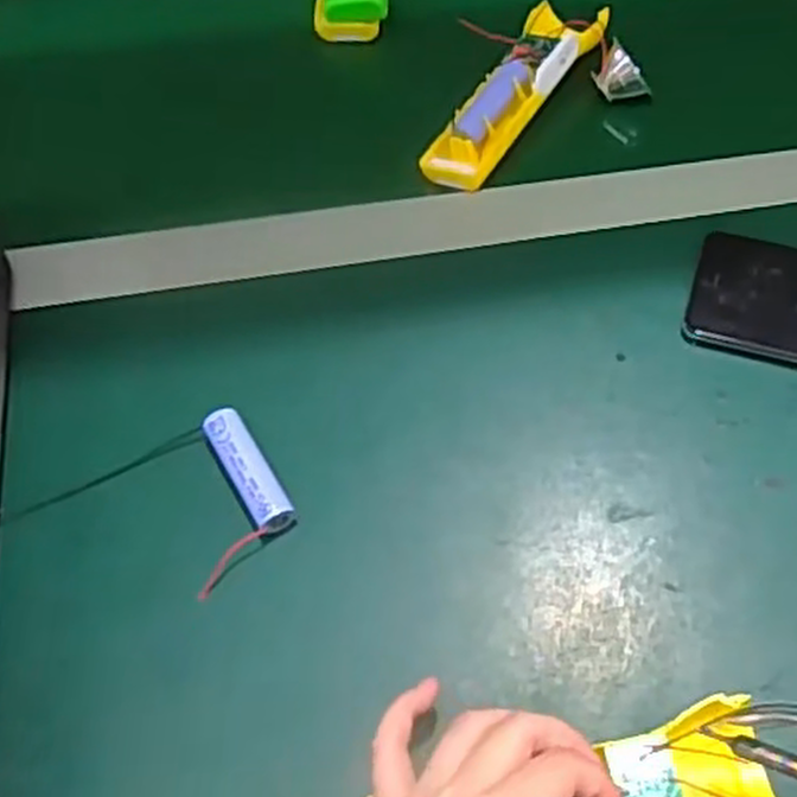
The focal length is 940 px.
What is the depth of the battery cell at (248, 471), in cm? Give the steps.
Edges: (214, 411), (281, 532)
True size ≈ 6.7 cm
Size in the image = √((281 - 214)² + (532 - 411)²) = 138 px
Depth = focal length · true size / size in the image = 940 · 6.7 / 138 = 45.6 cm
